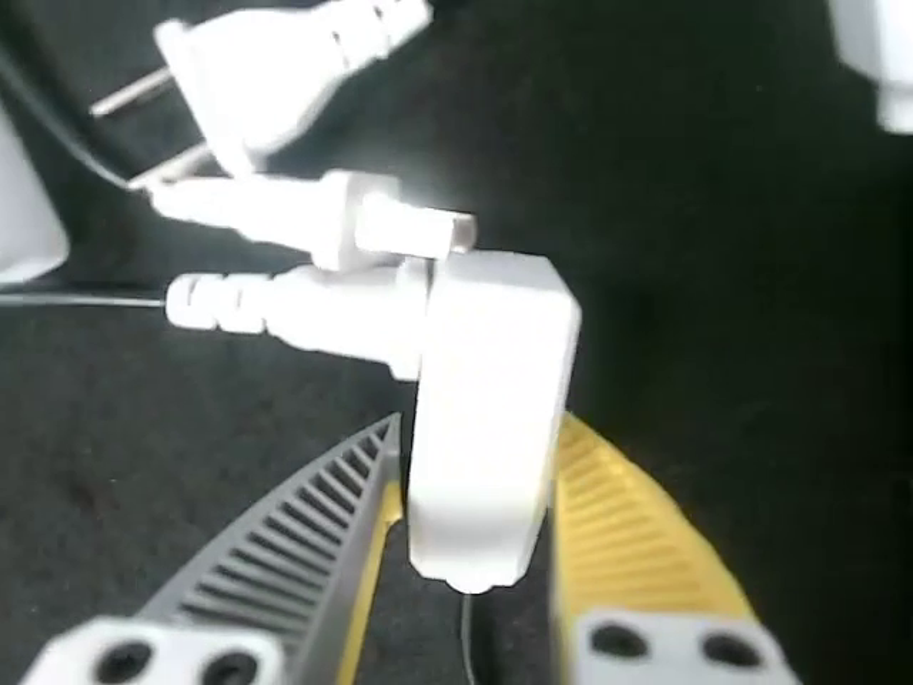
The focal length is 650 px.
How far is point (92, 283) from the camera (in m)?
0.12
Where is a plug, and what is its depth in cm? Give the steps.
Location: (347, 217)
Edges: (313, 181), (313, 263)
Apparent size = 263 - 181 = 82 px
Real size ~ 1.2 cm
Distance = focal length * real size / apparent size = 650 * 1.2 / 82 = 9.5 cm
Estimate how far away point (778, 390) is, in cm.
11.9
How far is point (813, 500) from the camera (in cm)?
12.4
